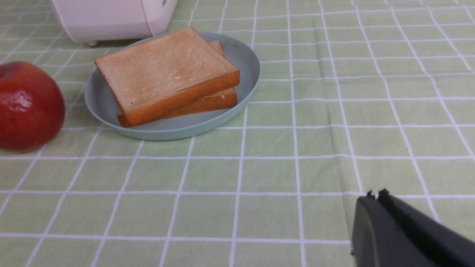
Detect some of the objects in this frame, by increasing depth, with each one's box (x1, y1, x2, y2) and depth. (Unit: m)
1. red apple: [0, 62, 65, 153]; 0.287 m
2. toasted bread slice: [95, 27, 240, 126]; 0.330 m
3. toasted bread slice: [117, 41, 237, 127]; 0.333 m
4. gray plate: [85, 32, 261, 141]; 0.355 m
5. white toaster: [50, 0, 177, 46]; 0.411 m

